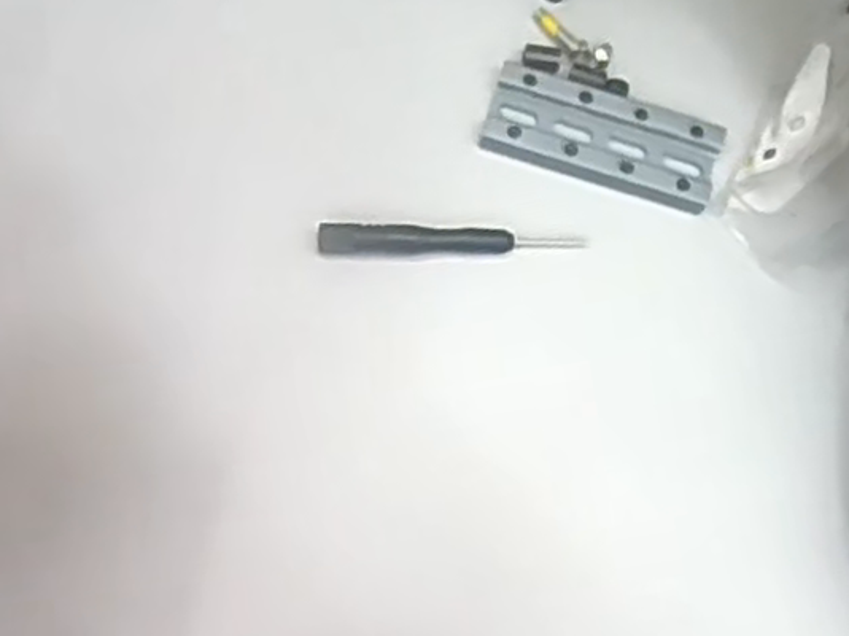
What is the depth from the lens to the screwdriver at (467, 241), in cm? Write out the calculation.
Edges: (315, 239), (584, 239)
True size across the line of sight ≈ 7.2 cm
Size in the image = 584 − 315 = 269 px
Focal length ≈ 1050 px
Distance from the camera = focal length × true size / size in the image = 1050 × 7.2 / 269 = 28.1 cm
